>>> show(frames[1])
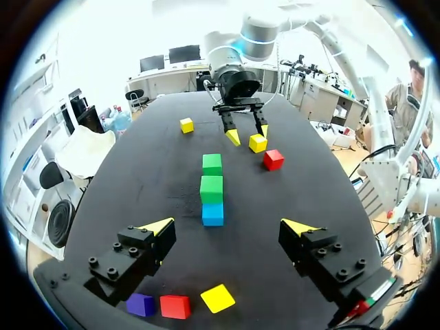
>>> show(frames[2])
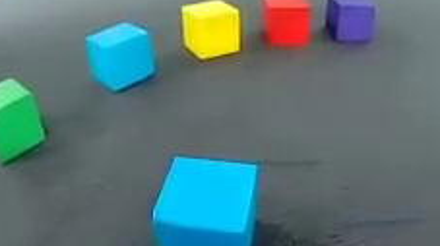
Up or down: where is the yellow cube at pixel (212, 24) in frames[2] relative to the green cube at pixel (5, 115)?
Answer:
up
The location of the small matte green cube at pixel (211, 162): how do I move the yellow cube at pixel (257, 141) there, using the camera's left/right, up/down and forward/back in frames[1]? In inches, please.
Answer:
left 3.7 in, down 2.0 in, back 3.6 in
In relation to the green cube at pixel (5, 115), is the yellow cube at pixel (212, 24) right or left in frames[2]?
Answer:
right
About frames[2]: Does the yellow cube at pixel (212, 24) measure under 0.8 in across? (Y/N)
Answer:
N
